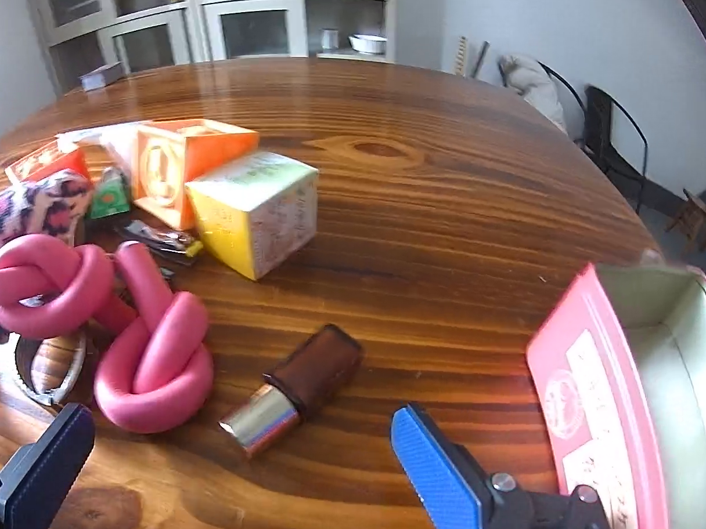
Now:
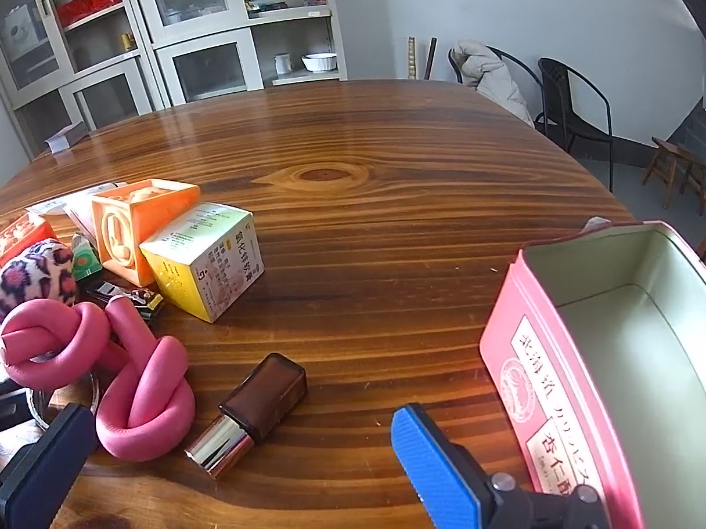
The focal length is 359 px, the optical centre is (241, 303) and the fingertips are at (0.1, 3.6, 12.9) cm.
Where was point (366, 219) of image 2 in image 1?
[422, 202]
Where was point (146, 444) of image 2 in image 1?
[155, 413]
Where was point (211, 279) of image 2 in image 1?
[264, 232]
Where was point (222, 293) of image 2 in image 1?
[272, 250]
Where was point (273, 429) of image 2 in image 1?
[320, 408]
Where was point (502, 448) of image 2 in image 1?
[539, 460]
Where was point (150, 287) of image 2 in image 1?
[190, 232]
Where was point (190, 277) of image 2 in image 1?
[243, 226]
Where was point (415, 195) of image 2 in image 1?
[471, 188]
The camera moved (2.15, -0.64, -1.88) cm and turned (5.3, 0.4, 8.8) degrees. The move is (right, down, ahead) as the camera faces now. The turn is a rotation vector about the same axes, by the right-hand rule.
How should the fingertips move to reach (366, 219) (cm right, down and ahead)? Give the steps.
Match in image 1: (422, 202)
Lens distortion: too large to triangulate
Depth: about 24.1 cm
Right of the camera: about 8.9 cm
Down from the camera: about -6.0 cm
Offset = (right, down, depth) - fingertips = (8.9, -6.0, 24.1) - (0.1, 3.6, 12.9) = (8.8, -9.6, 11.2) cm
If I closed now, would that point be between the fingertips? no
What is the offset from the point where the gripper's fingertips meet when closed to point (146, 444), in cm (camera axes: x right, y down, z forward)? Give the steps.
Match in image 1: (155, 413)
Lens distortion: too large to triangulate
Depth: about 13.4 cm
Right of the camera: about -3.8 cm
Down from the camera: about 5.7 cm
Offset = (right, down, depth) - fingertips = (-3.8, 5.7, 13.4) - (0.1, 3.6, 12.9) = (-3.9, 2.1, 0.5) cm
If I closed now, would that point be between the fingertips? no
